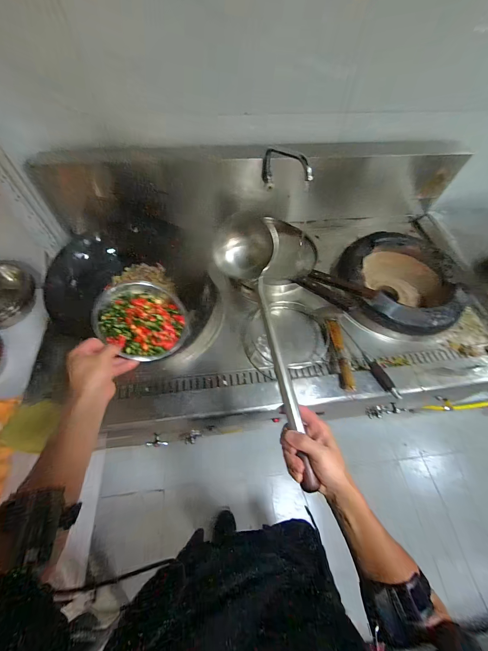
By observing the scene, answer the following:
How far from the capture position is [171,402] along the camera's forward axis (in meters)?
0.70

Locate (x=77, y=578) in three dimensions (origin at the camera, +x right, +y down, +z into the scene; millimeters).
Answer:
(-546, 830, 847)

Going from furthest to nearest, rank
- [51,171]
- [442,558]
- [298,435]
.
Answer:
[442,558] > [51,171] > [298,435]

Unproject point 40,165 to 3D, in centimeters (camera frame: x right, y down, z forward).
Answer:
(-63.2, -49.5, 82.4)

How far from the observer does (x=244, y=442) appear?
1215 millimetres

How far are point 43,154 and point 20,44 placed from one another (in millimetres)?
236

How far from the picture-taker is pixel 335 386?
0.68m

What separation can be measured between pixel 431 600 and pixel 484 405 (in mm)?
1273

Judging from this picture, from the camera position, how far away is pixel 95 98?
83.2cm

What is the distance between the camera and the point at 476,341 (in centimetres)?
78.3

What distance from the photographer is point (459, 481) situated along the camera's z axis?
1131 millimetres

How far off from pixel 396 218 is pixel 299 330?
2.431ft

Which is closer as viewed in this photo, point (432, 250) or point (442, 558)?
point (432, 250)

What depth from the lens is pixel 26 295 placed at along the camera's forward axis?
0.92 metres

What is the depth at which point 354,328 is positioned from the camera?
2.519ft

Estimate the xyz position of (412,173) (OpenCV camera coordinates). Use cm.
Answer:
(66.1, -59.6, 102.9)

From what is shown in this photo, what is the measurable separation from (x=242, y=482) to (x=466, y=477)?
1005 millimetres

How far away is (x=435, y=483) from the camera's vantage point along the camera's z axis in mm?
1120

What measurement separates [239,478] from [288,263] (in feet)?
3.17

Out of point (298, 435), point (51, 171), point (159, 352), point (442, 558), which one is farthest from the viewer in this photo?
point (442, 558)

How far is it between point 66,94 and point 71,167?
0.19 metres

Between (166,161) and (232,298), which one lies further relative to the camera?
(166,161)
